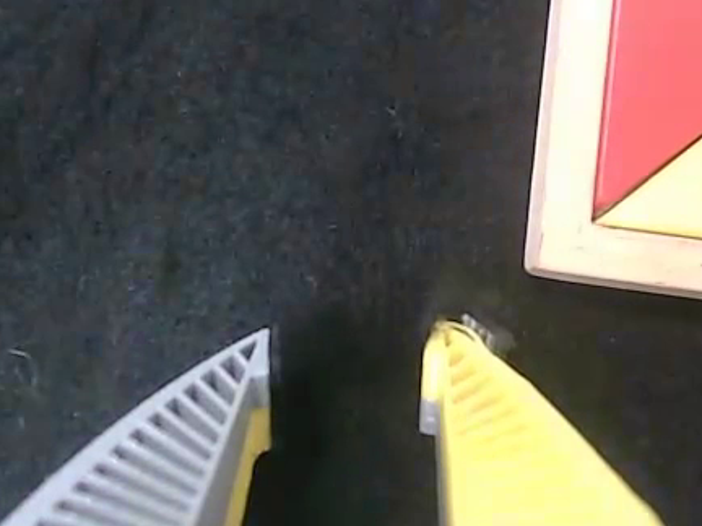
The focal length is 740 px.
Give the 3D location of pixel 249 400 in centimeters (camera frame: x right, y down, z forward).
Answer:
(-1.5, 2.0, 11.0)

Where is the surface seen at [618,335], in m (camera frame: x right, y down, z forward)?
(0.050, 0.013, 0.141)

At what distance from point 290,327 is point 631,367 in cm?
6.4

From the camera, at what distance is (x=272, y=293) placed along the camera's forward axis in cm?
13.3

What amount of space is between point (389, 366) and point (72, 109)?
0.252 feet

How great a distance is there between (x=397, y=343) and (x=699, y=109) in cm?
7.2

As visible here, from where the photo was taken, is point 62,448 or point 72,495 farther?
point 62,448

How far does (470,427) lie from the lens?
4.02 inches

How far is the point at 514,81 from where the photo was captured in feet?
0.467

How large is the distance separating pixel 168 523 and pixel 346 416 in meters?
0.053

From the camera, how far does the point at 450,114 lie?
0.142 meters

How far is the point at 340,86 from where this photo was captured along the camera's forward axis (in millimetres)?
141

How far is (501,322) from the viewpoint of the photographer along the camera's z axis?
140 mm

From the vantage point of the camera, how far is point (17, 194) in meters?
0.132

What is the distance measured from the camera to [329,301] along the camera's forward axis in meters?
0.134

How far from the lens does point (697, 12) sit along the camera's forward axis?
0.465 ft

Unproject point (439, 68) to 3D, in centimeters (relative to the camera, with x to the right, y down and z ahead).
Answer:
(1.7, -3.8, 14.2)

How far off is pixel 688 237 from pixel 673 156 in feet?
0.050

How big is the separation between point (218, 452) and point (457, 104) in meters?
0.081

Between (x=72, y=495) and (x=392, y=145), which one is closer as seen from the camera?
(x=72, y=495)
